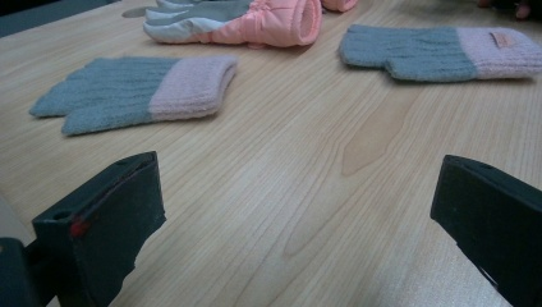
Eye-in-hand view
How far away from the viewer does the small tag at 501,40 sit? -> 237 mm
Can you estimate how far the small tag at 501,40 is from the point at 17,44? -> 527 mm
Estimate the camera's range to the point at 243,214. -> 145 mm
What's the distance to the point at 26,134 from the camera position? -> 207 mm
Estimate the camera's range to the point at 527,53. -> 220 mm
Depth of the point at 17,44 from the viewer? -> 344 mm
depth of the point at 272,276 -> 121 mm
